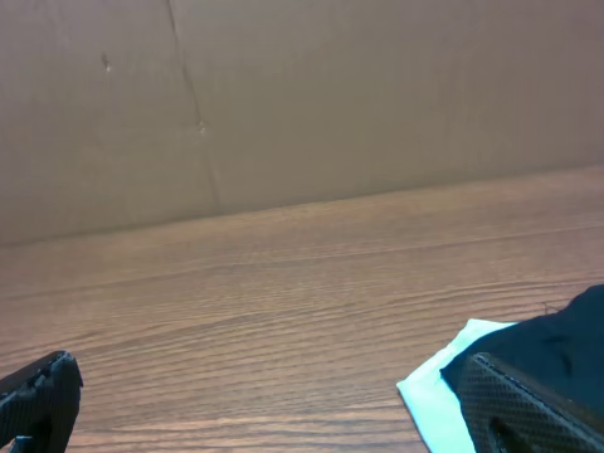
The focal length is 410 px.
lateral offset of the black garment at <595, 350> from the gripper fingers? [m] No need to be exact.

0.24m right.

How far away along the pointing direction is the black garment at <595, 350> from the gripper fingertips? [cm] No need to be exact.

About 16cm.

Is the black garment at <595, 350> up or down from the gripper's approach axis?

Down.

